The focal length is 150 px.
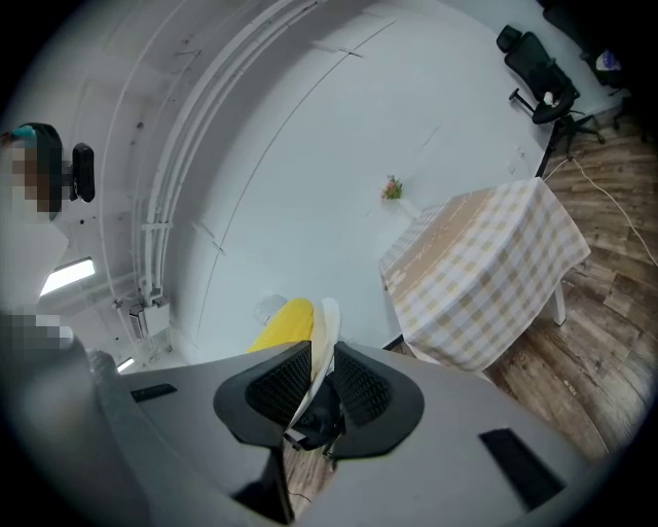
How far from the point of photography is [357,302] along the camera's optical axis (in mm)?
1374

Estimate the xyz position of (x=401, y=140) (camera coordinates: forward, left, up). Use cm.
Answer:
(92.8, -57.2, 93.9)

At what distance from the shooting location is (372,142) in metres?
0.99

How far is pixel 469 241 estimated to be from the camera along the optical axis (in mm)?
376

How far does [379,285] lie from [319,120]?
148.7 cm

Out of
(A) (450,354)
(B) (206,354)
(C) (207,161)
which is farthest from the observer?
(B) (206,354)

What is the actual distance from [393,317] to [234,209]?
1890mm

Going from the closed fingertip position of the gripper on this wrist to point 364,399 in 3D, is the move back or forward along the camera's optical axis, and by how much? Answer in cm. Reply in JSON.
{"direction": "back", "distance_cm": 3.6}

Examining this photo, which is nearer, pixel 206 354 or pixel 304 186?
pixel 304 186

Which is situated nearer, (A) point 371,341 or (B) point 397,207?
(B) point 397,207

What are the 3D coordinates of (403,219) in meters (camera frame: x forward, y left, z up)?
(1.094, -0.593, 0.343)

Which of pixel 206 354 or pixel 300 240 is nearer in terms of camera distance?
pixel 300 240

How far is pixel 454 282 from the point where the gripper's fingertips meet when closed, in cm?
41.8

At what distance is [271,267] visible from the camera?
1.50m

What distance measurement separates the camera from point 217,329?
2.10 metres

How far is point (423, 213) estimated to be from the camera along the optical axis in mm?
981

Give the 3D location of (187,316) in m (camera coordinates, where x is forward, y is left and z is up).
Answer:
(2.325, 2.643, -0.993)

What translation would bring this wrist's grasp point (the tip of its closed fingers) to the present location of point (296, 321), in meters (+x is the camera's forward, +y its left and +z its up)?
(0.029, 0.019, 0.001)

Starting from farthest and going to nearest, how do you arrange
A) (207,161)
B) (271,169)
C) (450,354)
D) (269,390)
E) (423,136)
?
(207,161), (271,169), (423,136), (450,354), (269,390)

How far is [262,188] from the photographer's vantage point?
4.278 ft

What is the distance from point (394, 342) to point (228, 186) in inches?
92.04

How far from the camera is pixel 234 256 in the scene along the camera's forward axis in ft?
5.22

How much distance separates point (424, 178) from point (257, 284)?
1823 millimetres

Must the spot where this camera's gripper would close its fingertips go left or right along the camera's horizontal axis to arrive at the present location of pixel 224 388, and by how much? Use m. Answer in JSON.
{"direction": "left", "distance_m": 0.034}

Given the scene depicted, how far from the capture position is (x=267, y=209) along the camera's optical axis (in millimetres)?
1346

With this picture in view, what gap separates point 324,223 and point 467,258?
104.7 centimetres

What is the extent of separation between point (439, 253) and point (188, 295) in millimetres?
3208
